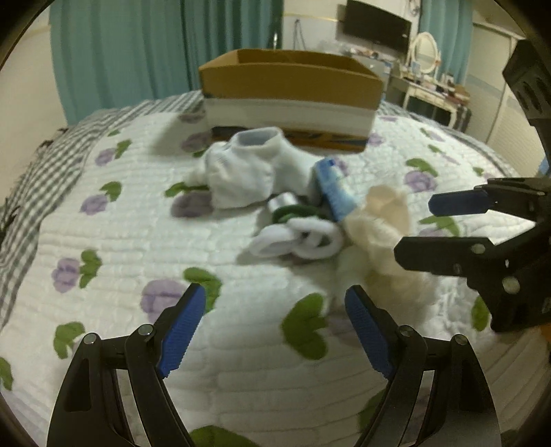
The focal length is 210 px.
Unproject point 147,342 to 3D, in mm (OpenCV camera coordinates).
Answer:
(-48, 43, 63)

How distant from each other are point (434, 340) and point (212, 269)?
0.506 feet

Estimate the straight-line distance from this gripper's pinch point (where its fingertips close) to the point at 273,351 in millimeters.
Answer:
43

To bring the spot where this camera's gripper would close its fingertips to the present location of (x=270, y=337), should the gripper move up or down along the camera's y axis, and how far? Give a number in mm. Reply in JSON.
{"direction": "down", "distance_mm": 32}

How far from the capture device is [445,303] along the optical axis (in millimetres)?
128

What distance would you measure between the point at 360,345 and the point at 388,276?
2.05 inches

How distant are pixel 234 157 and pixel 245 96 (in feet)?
0.326

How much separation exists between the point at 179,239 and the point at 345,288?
14.3cm

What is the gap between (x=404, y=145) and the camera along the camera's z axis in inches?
10.29

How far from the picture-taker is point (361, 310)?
91 mm

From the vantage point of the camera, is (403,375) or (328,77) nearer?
(403,375)

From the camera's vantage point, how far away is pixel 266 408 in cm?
9.2

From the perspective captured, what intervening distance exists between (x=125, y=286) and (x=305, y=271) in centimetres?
15.0

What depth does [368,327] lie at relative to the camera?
0.265 ft

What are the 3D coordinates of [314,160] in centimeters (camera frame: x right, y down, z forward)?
(4.1, -6.9, 19.9)

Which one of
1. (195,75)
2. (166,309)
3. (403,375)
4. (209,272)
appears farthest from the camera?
(195,75)

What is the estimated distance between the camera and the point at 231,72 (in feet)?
0.588

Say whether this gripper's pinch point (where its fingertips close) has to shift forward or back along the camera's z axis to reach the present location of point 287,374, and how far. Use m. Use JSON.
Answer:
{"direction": "back", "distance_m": 0.026}

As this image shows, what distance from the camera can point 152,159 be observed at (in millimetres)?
240

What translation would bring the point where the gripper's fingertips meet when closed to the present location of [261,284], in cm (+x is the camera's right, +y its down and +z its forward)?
(-0.9, 0.6, 2.4)

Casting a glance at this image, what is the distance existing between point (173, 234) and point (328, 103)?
215 millimetres

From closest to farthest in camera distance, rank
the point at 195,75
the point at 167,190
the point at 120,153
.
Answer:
the point at 167,190 < the point at 120,153 < the point at 195,75

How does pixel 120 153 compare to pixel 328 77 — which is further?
pixel 120 153

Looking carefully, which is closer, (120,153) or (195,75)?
(120,153)

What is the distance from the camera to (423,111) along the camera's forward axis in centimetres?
162.3

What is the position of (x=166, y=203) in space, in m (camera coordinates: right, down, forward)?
(-0.113, -0.029, 0.202)

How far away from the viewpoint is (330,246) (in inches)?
6.24
